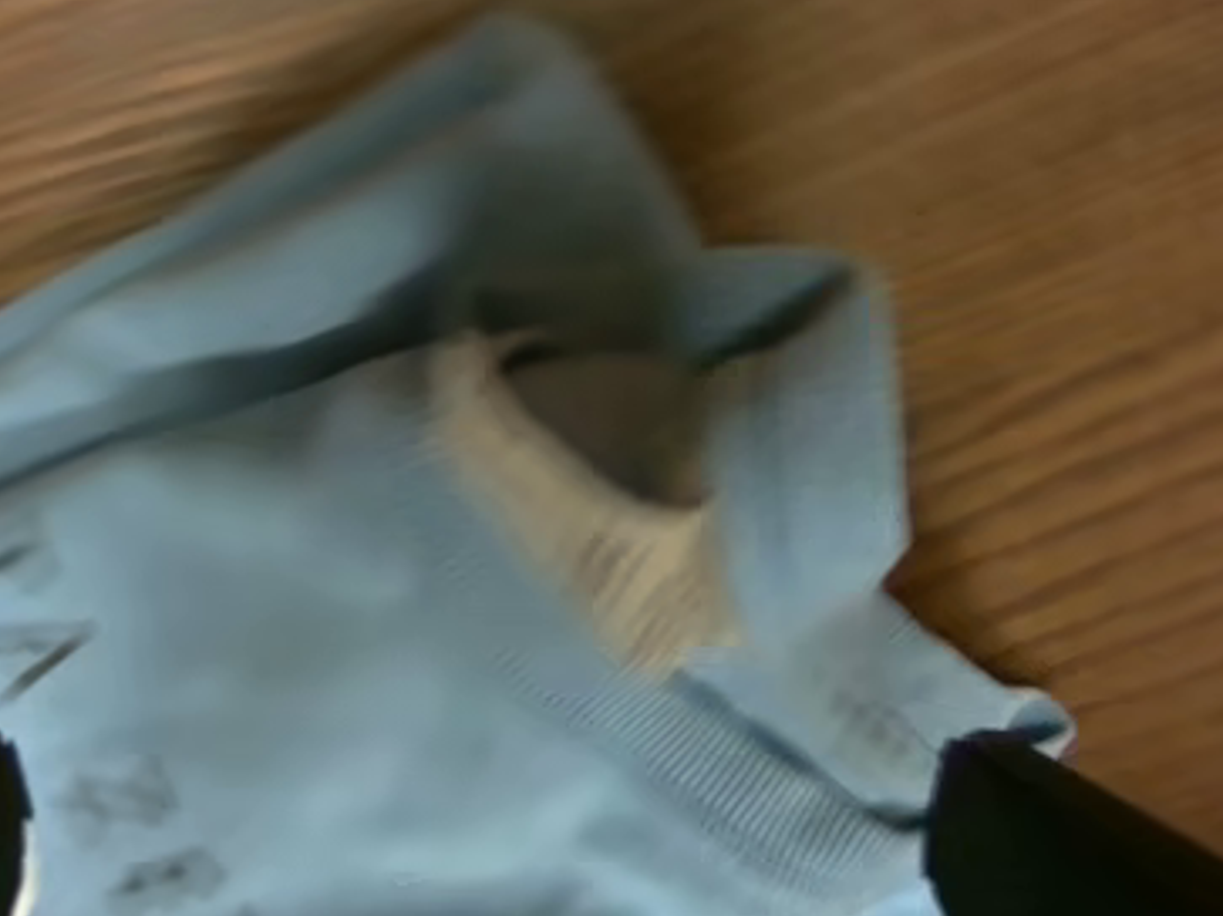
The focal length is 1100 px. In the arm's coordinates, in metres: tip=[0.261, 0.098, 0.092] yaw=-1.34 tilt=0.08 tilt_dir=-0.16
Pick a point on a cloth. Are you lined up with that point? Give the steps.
Cloth: at (143, 540)
Going straight down, the gripper lands at: (462, 457)
Error right in the image ≈ -0.050 m
Error up in the image ≈ -0.018 m
Image right, in the arm's axes = (cos(yaw), sin(yaw)) = (cos(-1.34), sin(-1.34)) = (0.229, -0.973)
Image up, in the arm's axes = (-sin(yaw), cos(yaw)) = (0.973, 0.229)
Move = error right * image right + error up * image up = -0.050 * (0.229, -0.973) + (-0.018) * (0.973, 0.229) = (-0.029, 0.045) m
Goal = tip + move = (0.261, 0.098) + (-0.029, 0.045) = (0.232, 0.143) m
Length of the move = sqrt((-0.029)^2 + 0.045^2) = 0.054 m
Lined up (within 0.02 m)? 0.054 >= 0.02, so no
